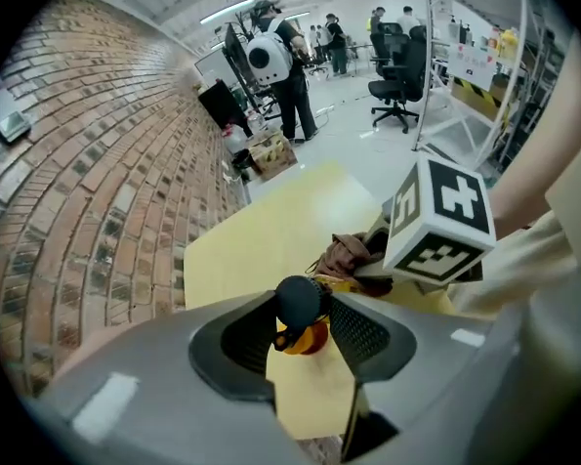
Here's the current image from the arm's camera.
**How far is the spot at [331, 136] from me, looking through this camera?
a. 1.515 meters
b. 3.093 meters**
a

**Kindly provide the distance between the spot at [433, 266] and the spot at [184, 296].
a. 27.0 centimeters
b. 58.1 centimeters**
b

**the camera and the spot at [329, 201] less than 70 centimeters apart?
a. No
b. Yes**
b

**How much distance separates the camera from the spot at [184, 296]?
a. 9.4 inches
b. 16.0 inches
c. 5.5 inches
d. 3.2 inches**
b

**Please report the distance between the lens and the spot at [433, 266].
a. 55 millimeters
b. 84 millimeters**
b

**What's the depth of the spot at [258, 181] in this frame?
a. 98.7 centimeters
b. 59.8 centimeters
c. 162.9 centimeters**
c

